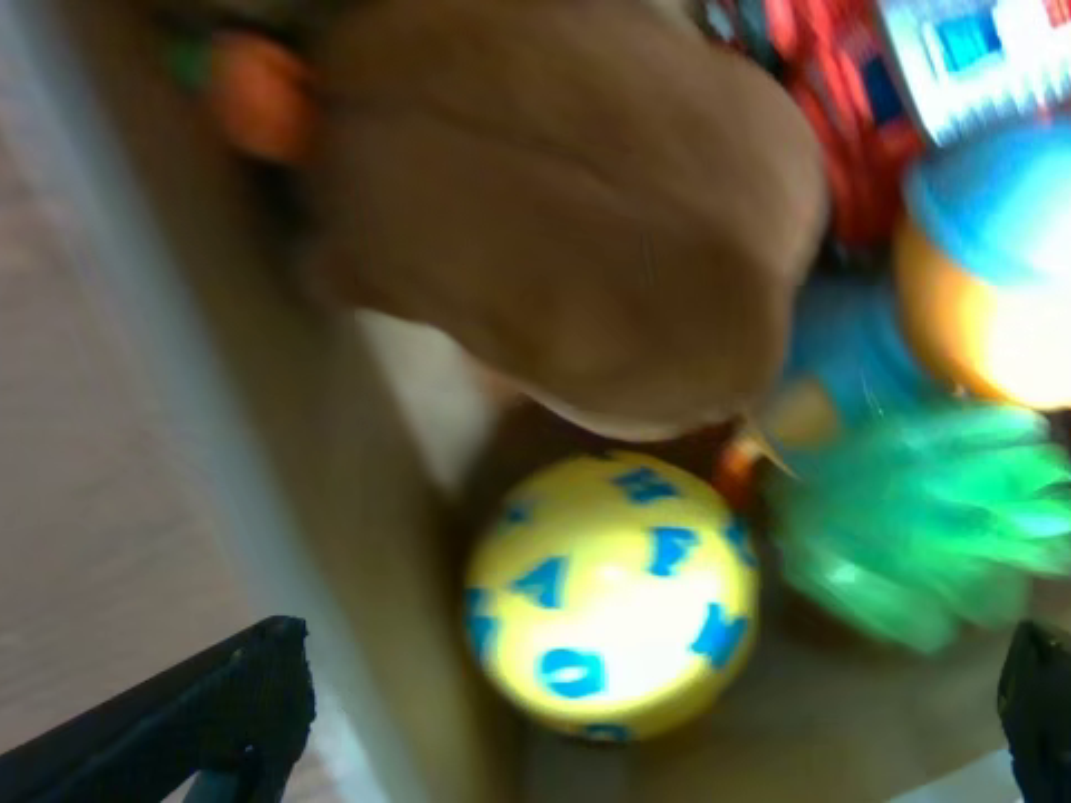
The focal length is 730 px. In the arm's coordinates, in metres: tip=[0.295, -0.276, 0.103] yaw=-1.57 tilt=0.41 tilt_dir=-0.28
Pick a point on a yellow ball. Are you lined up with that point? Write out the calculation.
Yellow ball: pixel (612, 578)
Spot straight below the gripper: (609, 552)
Offset right in the image: about 0.000 m
Offset up in the image: about -0.005 m
Image right, in the arm's axes = (cos(yaw), sin(yaw)) = (cos(-1.57), sin(-1.57)) = (0.001, -1.000)
Image up, in the arm's axes = (-sin(yaw), cos(yaw)) = (1.000, 0.001)
Move = offset right * image right + offset up * image up = 0.000 * (0.001, -1.000) + (-0.005) * (1.000, 0.001) = (-0.005, 0.000) m
Target = tip + move = (0.295, -0.276) + (-0.005, 0.000) = (0.290, -0.276) m
Length of the move = sqrt((-0.005)^2 + 0.000^2) = 0.005 m
Lined up (within 0.02 m)? 0.005 < 0.02, so yes
